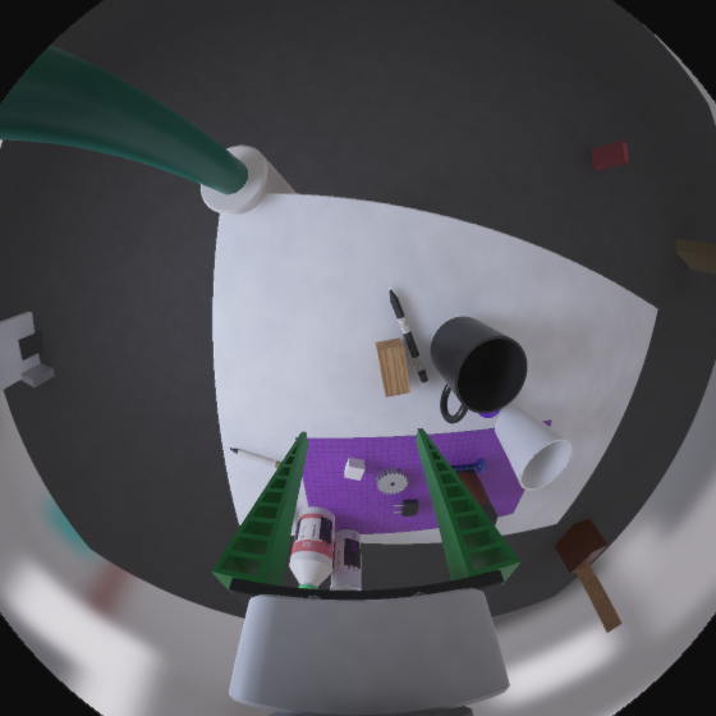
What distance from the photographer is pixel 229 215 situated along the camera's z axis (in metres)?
0.282

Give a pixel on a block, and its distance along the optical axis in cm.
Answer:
[393, 367], 31.5 cm

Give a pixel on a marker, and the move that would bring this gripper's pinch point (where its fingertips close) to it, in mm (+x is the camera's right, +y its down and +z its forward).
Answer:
[256, 457], offset (-162, 103, 217)

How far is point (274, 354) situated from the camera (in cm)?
34.4

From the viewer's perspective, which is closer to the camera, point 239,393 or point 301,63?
point 239,393

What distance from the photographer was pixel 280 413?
1.227 ft

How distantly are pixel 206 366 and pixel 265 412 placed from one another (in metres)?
0.992

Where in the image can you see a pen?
(408, 335)

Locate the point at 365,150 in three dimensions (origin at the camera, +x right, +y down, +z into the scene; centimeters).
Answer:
(2.8, -82.9, 87.1)

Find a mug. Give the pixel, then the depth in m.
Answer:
[481, 371], 0.341 m

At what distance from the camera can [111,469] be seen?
1.467 meters

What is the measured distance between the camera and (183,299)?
1.060 metres

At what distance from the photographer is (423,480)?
41.9 centimetres

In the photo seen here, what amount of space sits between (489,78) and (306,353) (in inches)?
60.72

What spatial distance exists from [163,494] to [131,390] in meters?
0.891

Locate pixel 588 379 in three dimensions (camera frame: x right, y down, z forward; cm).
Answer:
(41.3, 3.8, 36.5)

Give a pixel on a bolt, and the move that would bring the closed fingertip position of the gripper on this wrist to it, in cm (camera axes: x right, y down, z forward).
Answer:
(476,464), offset (19.1, 12.2, 22.3)

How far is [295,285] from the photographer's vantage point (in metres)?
0.316

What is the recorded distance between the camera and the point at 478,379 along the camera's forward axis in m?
0.333

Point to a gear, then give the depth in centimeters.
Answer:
[391, 481], 40.0 centimeters

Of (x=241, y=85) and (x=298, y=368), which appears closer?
(x=298, y=368)

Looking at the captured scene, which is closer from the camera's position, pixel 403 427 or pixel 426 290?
pixel 426 290

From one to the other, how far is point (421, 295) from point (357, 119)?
1.031 meters
